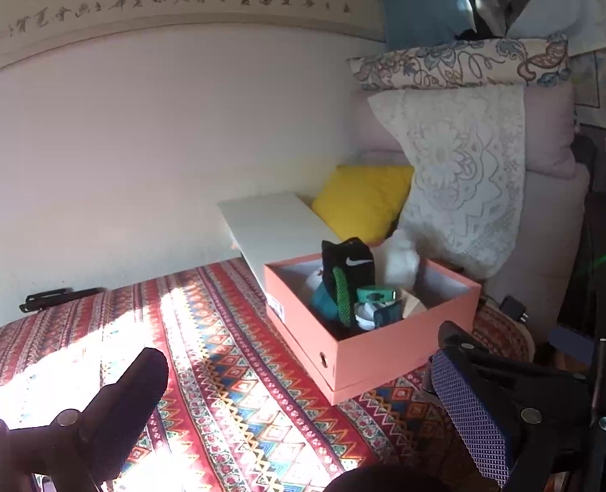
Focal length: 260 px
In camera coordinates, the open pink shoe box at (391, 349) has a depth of 41.5 centimeters.
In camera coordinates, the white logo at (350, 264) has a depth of 49.8 centimeters.
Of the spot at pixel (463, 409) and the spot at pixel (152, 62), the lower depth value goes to the spot at pixel (463, 409).
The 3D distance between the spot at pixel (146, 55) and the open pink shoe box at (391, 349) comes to 118.3 centimeters.
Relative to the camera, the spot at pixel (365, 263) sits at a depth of 49.9 centimeters.
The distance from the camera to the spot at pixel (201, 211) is 100.0 centimeters.
